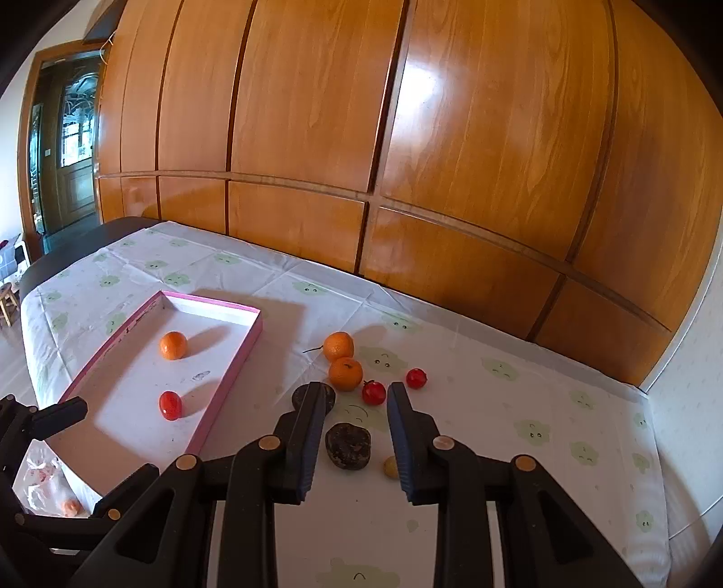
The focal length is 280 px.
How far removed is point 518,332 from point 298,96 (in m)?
0.64

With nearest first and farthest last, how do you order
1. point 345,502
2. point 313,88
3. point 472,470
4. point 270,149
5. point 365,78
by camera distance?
1. point 472,470
2. point 345,502
3. point 365,78
4. point 313,88
5. point 270,149

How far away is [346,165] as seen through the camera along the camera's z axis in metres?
0.46

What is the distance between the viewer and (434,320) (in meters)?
0.46

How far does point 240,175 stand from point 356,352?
19.89 inches

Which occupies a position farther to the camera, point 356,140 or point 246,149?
point 246,149

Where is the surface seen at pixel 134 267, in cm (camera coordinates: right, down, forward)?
(-48.2, -10.5, 45.7)

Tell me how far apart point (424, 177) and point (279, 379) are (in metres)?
0.39

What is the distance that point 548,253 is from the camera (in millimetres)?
393

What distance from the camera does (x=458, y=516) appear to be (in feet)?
0.16

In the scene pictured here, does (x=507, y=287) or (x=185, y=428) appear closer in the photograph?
(x=185, y=428)

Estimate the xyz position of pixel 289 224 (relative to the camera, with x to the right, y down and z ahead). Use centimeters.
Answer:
(-14.4, -19.8, 57.3)

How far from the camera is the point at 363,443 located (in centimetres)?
24.1

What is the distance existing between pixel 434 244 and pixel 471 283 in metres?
0.10

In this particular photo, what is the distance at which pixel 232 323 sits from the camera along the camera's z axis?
365 millimetres

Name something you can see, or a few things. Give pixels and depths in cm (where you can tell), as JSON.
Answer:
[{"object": "patterned tablecloth", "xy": [520, 407], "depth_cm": 32.8}, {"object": "small tan fruit", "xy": [390, 467]}, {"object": "dark wrinkled fruit", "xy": [348, 446], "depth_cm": 23.4}]

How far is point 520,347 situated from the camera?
0.44 metres

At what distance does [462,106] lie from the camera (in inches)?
13.05
